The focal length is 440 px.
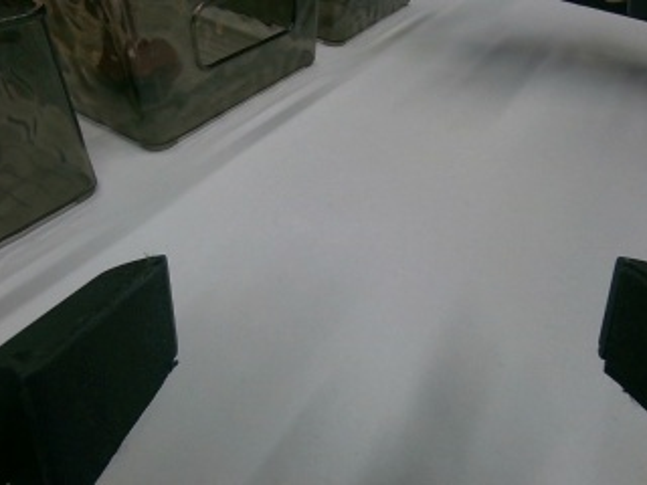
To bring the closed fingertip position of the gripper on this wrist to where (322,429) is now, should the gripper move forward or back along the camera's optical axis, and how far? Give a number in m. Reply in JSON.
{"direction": "forward", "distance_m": 0.025}

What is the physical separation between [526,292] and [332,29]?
9.73 inches

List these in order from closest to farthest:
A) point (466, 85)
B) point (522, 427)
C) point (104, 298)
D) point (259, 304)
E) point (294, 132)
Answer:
point (104, 298) → point (522, 427) → point (259, 304) → point (294, 132) → point (466, 85)

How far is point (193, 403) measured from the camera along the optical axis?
0.462 ft

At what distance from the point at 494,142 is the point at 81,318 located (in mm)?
251

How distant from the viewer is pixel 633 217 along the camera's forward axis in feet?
0.729

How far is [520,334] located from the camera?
0.167 meters

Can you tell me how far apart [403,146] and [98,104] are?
6.36 inches

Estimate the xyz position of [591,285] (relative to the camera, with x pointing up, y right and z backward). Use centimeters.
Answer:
(-1.9, 11.9, -18.7)

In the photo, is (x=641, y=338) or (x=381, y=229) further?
(x=381, y=229)

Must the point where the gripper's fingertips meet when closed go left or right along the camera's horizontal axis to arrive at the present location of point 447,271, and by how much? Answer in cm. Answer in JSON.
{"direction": "right", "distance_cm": 3.8}

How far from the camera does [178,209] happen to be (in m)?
0.201

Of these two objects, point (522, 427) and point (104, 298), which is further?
point (522, 427)

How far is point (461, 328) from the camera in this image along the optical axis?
0.167m

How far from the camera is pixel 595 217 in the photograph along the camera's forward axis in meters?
0.220

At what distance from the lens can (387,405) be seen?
0.474ft

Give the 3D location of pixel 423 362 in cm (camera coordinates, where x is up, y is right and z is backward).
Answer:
(-4.3, 3.6, -15.6)

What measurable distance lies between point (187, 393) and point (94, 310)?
3.28 inches

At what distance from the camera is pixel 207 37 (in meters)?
0.327

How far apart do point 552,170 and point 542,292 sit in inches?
3.82

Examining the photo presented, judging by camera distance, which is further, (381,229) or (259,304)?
(381,229)

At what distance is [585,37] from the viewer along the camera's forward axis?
0.400m

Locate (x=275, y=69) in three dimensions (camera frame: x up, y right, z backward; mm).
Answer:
(108, -29, -277)

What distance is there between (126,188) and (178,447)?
12.4cm

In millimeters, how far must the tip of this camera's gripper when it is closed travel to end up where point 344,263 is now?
73

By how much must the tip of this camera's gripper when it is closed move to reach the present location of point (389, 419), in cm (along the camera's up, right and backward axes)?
(-5.0, 0.5, -2.9)

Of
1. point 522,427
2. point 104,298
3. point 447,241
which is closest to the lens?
point 104,298
